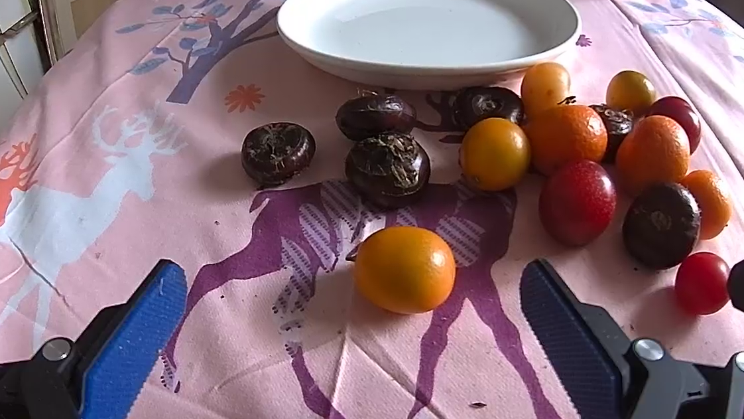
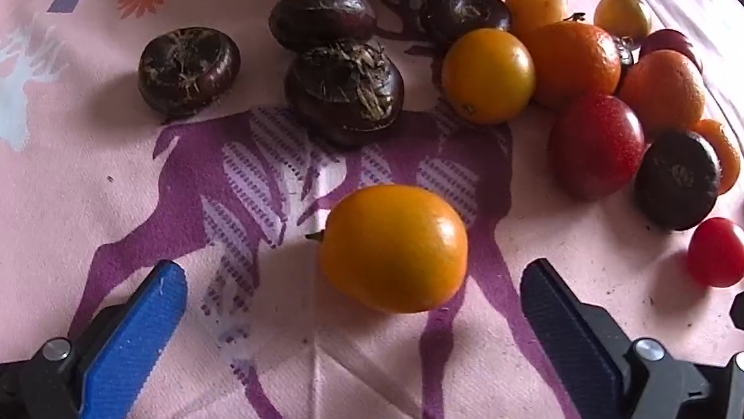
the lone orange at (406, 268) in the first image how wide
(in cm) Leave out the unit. 4.1
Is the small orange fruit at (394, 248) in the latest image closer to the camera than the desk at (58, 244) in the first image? yes
